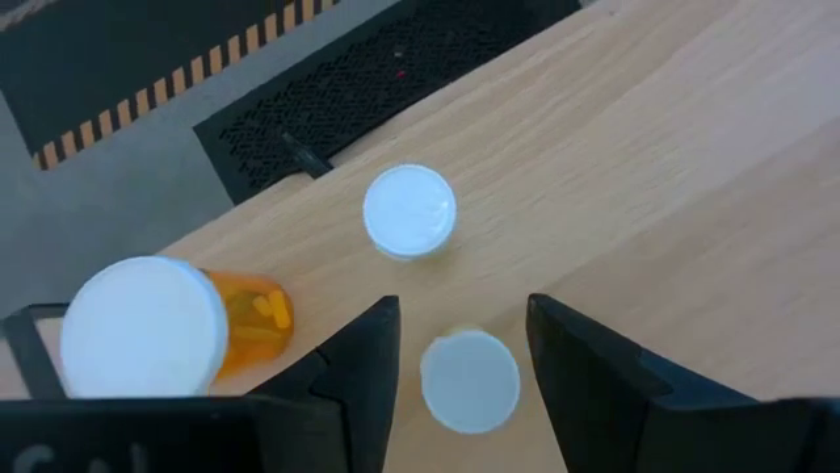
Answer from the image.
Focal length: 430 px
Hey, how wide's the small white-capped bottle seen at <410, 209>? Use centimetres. roughly 2.6 centimetres
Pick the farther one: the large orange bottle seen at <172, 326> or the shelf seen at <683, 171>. The shelf is deeper.
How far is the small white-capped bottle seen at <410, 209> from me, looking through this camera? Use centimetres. Roughly 11.9 centimetres from the viewpoint.
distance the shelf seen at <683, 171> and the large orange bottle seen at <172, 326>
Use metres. roughly 0.194 metres
